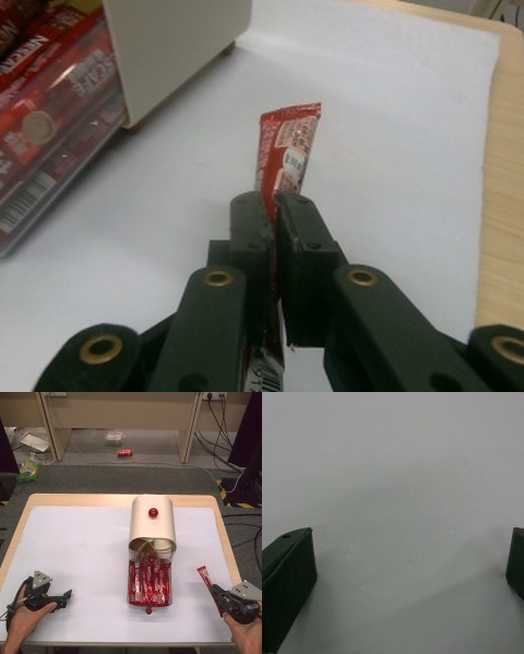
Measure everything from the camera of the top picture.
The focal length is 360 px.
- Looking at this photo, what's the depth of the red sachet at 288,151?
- Roughly 12.3 cm
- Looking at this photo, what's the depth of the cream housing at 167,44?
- Roughly 20.9 cm
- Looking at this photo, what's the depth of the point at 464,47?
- Roughly 34.6 cm
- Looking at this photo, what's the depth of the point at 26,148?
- Roughly 15.1 cm
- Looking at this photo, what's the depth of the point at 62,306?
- Roughly 15.5 cm
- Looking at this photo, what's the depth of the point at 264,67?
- Roughly 29.6 cm
